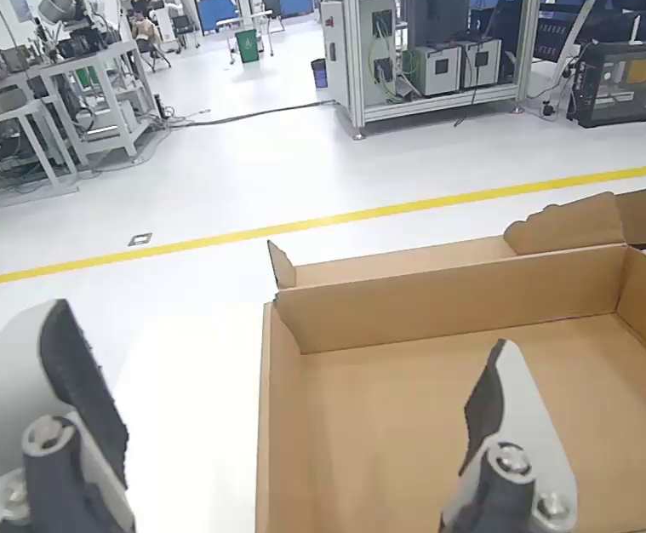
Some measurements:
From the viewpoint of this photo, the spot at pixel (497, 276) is 0.4 meters away.
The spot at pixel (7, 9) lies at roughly 4.2 meters from the camera.
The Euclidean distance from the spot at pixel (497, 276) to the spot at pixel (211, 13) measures 7.1 meters.
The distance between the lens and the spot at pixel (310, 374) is 0.4 meters.
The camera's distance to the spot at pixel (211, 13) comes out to 6.2 meters.
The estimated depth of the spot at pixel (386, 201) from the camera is 2.3 meters.
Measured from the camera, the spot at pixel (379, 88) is 3.1 meters away.
